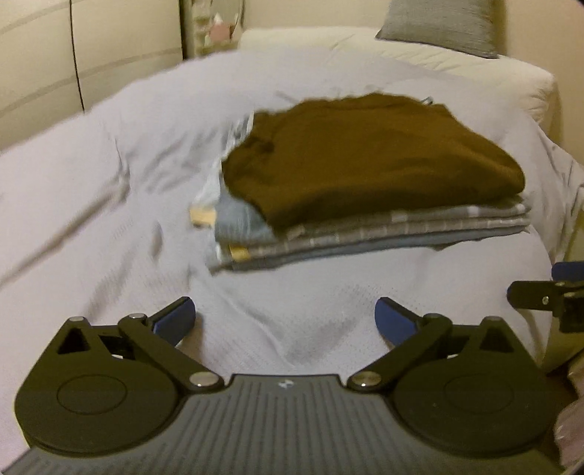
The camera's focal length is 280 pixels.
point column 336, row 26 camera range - 88.8 cm
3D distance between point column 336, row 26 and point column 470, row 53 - 56.9 cm
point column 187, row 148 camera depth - 34.5 cm
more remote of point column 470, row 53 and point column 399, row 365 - point column 470, row 53
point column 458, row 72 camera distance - 60.1 cm
